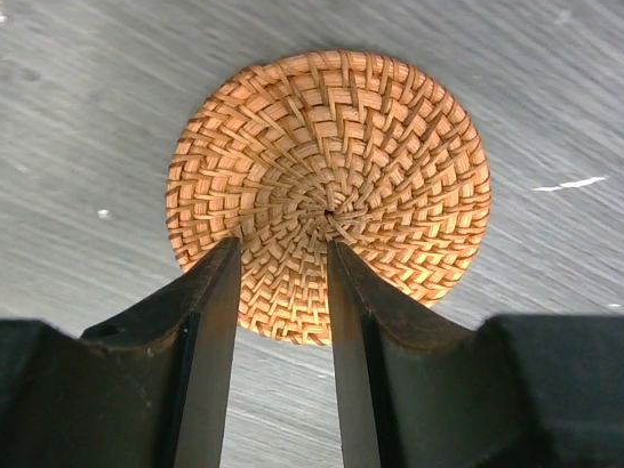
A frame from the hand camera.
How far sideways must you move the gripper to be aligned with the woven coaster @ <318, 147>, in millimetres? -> right by 11 millimetres
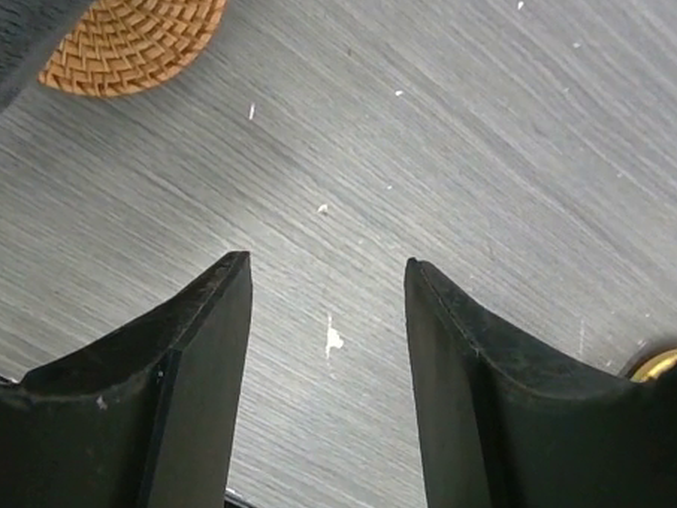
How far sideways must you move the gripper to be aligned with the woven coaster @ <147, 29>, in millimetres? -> left by 77 millimetres
